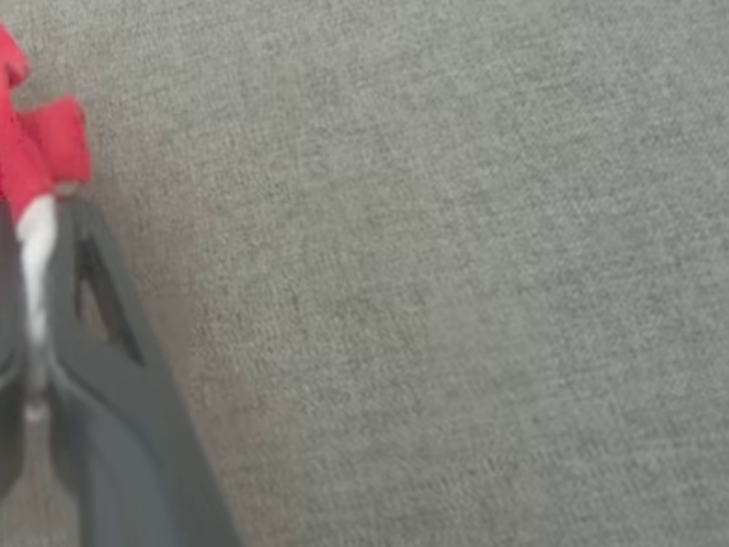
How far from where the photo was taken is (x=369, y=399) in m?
0.167

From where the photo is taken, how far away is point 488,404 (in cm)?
16.6

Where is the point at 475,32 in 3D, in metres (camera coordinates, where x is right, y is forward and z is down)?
(0.023, 0.207, -0.052)

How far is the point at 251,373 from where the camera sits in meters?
0.170

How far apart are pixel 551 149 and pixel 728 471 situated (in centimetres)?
6.4

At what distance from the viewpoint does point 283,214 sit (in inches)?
7.33

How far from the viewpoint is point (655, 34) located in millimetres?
204

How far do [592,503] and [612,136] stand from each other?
71mm

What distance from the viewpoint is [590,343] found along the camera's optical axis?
0.171 m

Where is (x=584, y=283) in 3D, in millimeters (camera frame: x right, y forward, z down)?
(36, 177, 1)

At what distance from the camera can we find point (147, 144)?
19.7 cm

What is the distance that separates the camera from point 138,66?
210 millimetres

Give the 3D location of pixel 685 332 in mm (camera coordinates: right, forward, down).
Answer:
(50, 172, 9)

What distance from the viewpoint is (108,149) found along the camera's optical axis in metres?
0.196
